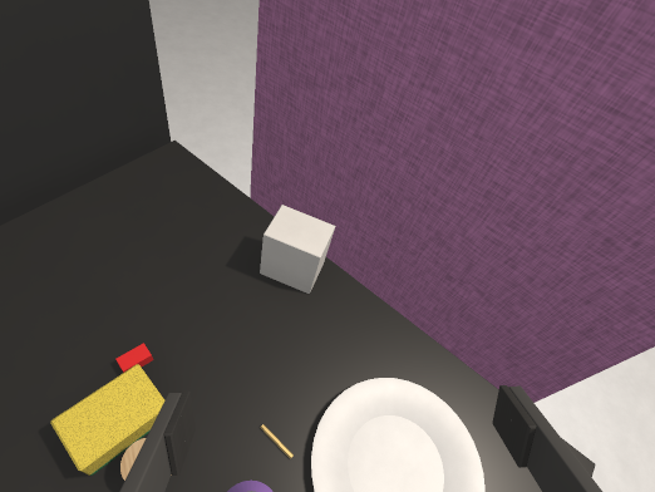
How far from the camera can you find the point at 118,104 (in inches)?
23.04

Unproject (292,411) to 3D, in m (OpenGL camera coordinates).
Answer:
(-0.040, -0.189, -0.440)

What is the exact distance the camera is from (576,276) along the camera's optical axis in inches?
22.84

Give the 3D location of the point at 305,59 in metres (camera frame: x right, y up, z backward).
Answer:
(-0.038, 0.306, -0.671)

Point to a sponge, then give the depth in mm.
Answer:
(109, 421), 365 mm

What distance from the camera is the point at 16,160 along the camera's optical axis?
0.51 metres

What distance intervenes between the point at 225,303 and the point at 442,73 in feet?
1.37

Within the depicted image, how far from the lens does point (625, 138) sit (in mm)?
457

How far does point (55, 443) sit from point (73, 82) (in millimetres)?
435

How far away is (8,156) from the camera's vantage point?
500 mm

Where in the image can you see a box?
(295, 249)

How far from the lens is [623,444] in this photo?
1168mm

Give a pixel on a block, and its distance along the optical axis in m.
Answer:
(134, 358), 0.427 m

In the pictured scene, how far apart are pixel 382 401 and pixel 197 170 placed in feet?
1.48

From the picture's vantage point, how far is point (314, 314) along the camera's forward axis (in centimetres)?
52.2

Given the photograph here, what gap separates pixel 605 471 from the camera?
110.8 centimetres

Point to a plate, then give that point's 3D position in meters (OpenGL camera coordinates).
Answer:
[398, 476], at (0.076, -0.249, -0.416)
